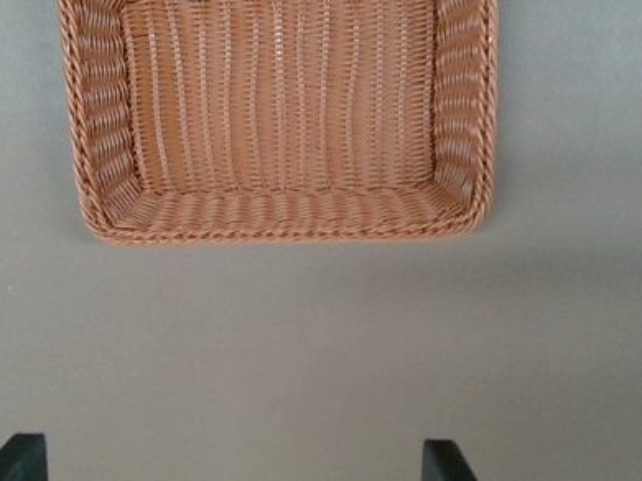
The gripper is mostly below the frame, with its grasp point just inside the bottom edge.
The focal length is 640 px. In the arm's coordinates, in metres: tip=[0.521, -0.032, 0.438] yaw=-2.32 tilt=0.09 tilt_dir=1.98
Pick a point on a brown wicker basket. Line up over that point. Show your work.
Brown wicker basket: pixel (274, 84)
Going straight down, the gripper lands at: (281, 229)
Error right in the image: about -0.005 m
Error up in the image: about 0.122 m
Image right, in the arm's axes = (cos(yaw), sin(yaw)) = (cos(-2.32), sin(-2.32)) = (-0.681, -0.732)
Image up, in the arm's axes = (-sin(yaw), cos(yaw)) = (0.732, -0.681)
Move = error right * image right + error up * image up = -0.005 * (-0.681, -0.732) + 0.122 * (0.732, -0.681) = (0.093, -0.079) m
New position = tip + move = (0.521, -0.032) + (0.093, -0.079) = (0.614, -0.111) m
Distance to move = sqrt(0.093^2 + (-0.079)^2) = 0.122 m
Lined up to begin with (within 0.02 m)? 0.122 >= 0.02, so no
